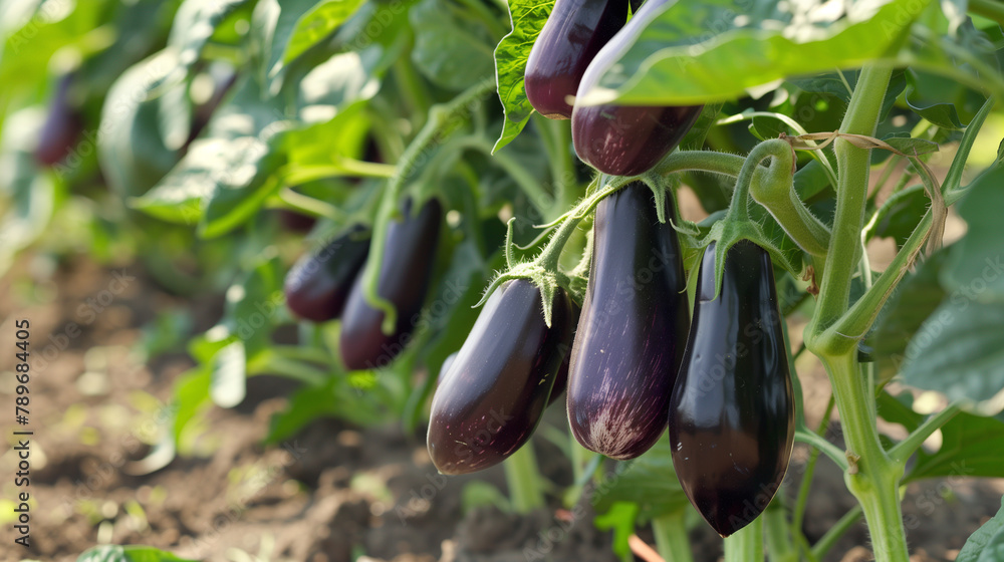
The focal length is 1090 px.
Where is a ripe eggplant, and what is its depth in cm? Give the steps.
Location: (734, 392)
Edges: (726, 535), (740, 242)
Size in pixels = √((740 − 726)² + (535 − 242)²) = 293 px
Physical size ≈ 16.0 cm
Distance = focal length × physical size / size in pixels = 1090 × 16.0 / 293 = 59.5 cm
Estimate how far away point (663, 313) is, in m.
0.619
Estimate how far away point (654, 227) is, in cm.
62.8
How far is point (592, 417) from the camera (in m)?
0.607
